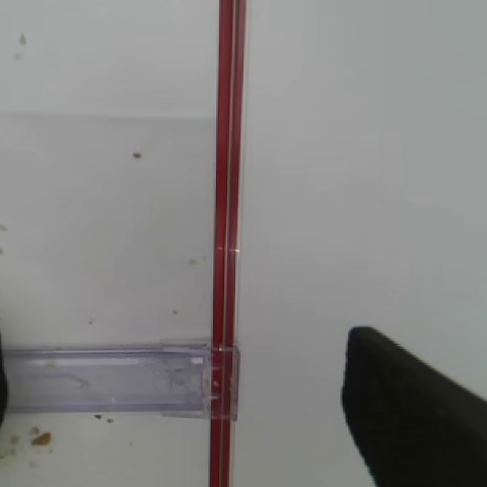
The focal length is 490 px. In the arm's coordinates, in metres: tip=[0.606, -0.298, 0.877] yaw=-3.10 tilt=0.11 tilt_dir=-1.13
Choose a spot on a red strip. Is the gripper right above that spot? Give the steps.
Red strip: at (231, 60)
Where the gripper would land: (183, 235)
Error right in the image ≈ 0.019 m
Error up in the image ≈ 0.075 m
Image right, in the arm's axes = (cos(yaw), sin(yaw)) = (cos(-3.10), sin(-3.10)) = (-0.999, -0.042)
Image up, in the arm's axes = (-sin(yaw), cos(yaw)) = (0.042, -0.999)
Move = error right × image right + error up × image up = 0.019 × (-0.999, -0.042) + 0.075 × (0.042, -0.999) = (-0.016, -0.076) m
New position = tip + move = (0.606, -0.298) + (-0.016, -0.076) = (0.590, -0.374) m
Length of the move = √((-0.016)² + (-0.076)²) = 0.078 m
Lined up (within 0.02 m)? 0.078 ≥ 0.02, so no
